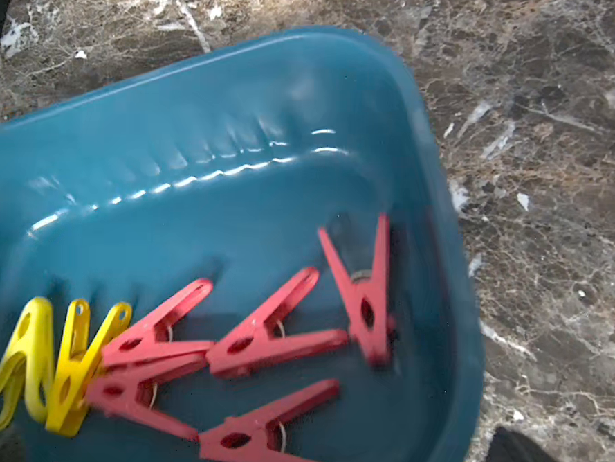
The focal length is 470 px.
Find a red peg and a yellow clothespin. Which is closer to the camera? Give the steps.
Red peg: pixel (362, 296), depth ≈ 19.6 cm
Yellow clothespin: pixel (25, 370), depth ≈ 22.9 cm
Depths: 19.6 < 22.9
Closer: red peg
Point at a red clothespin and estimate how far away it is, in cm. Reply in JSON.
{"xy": [242, 442], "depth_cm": 19.2}
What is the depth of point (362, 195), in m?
0.221
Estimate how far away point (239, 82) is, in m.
0.205
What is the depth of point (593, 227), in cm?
22.8
